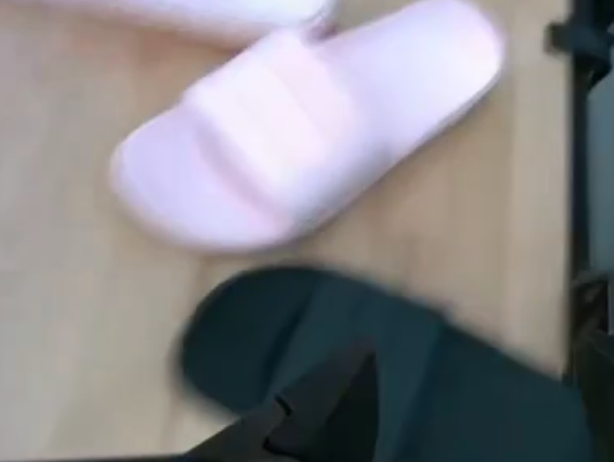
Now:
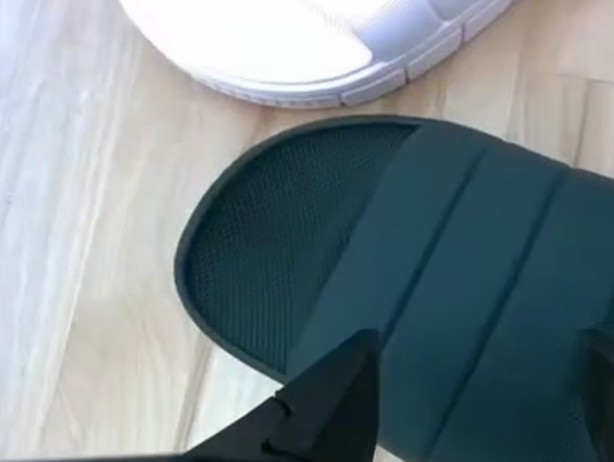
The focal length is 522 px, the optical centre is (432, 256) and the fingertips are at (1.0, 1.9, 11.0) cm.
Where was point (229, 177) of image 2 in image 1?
[214, 299]
